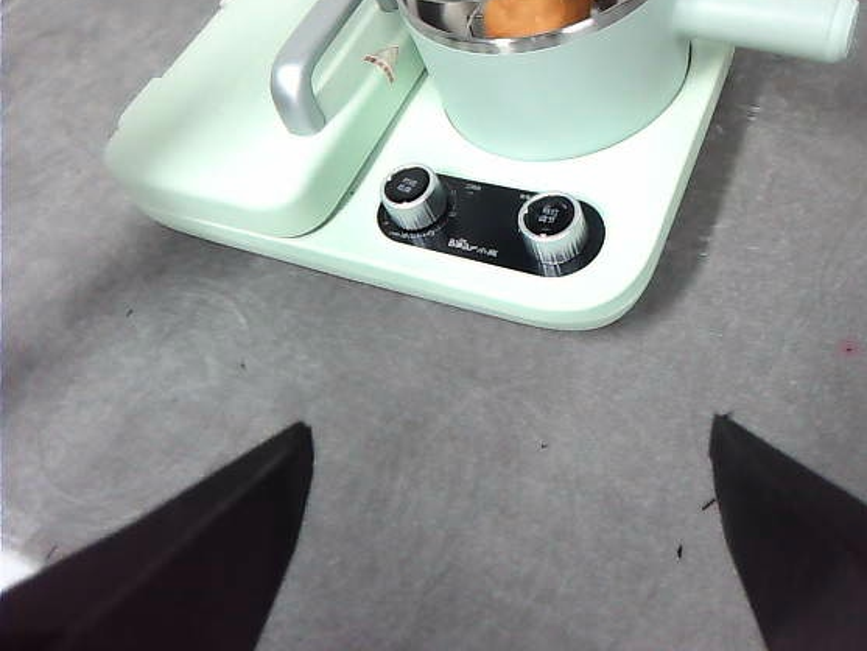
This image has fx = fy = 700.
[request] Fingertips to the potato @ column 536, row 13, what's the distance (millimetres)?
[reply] Around 280 mm, I'd say.
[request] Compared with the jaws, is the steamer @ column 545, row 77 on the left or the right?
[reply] The steamer @ column 545, row 77? right.
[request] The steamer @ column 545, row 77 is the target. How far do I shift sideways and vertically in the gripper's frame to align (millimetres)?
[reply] Shift 17 mm to the right and 38 mm up.
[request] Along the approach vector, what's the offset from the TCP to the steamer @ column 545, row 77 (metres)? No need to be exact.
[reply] Around 0.25 m to go.
